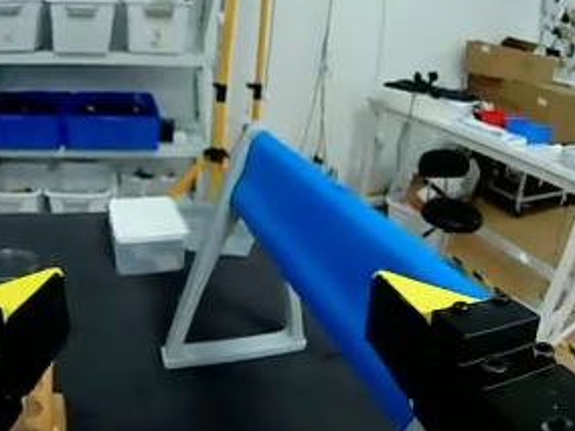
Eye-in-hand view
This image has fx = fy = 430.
- the point at (199, 33) vs the point at (262, 312) depth delta (meters): 1.53
- sensor-to-point at (515, 292) distance (meters): 2.01
- viewer distance to the point at (521, 39) (meters): 3.19
- depth offset the point at (515, 168) relative to the point at (102, 132) (meters): 1.25
- direct distance the point at (515, 168)–the point at (456, 79) (meters): 0.85
- the point at (456, 79) depth (meters): 3.11
